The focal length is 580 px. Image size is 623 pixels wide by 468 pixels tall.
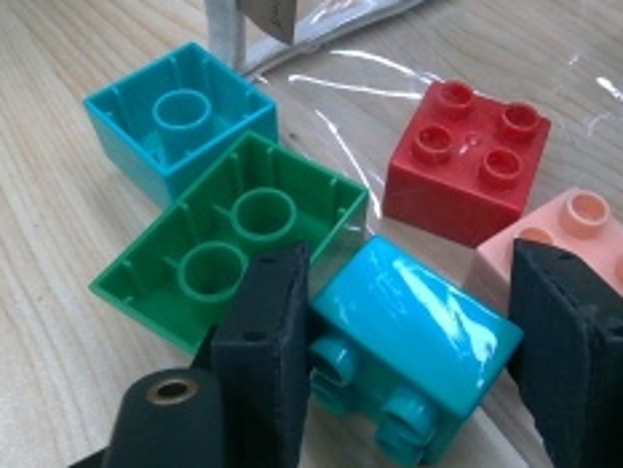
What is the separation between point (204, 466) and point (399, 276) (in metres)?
0.040

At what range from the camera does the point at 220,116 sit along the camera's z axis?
0.146 metres

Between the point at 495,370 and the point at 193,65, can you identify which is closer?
the point at 495,370

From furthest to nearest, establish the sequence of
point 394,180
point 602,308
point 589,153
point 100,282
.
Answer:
point 589,153 > point 394,180 > point 100,282 > point 602,308

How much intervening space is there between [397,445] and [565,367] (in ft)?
0.120

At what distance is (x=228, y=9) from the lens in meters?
0.149

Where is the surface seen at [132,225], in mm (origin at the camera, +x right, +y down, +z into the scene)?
(-43, -2, 146)

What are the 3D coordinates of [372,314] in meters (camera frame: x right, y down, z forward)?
(0.009, 0.011, 0.082)

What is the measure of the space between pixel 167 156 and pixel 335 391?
0.231 feet

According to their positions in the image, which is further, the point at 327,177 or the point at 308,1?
the point at 308,1

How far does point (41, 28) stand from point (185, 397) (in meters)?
0.163

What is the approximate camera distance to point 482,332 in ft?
0.260

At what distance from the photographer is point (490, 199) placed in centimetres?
12.5

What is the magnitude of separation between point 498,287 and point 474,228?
0.023m

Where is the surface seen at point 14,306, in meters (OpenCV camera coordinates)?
(-0.065, 0.016, 0.134)

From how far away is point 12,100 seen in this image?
171mm

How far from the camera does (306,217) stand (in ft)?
0.418

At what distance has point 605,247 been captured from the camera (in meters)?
0.116

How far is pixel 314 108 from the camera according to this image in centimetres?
16.7

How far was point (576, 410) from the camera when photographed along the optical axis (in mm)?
71

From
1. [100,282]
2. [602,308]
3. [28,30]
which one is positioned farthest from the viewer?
[28,30]

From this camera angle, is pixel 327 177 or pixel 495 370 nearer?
pixel 495 370

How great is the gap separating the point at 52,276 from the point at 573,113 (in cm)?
14.6
